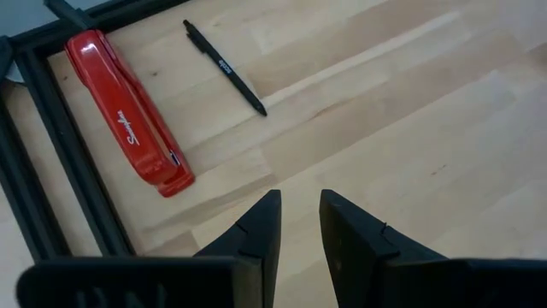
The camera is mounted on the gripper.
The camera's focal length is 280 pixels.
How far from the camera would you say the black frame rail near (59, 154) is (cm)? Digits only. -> 27.7
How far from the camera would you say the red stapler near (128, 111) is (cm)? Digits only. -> 24.9
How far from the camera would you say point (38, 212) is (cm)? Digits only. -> 27.1
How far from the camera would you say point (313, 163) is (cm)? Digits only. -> 31.6
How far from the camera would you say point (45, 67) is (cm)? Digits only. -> 29.5
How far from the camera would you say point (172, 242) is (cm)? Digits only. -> 29.2
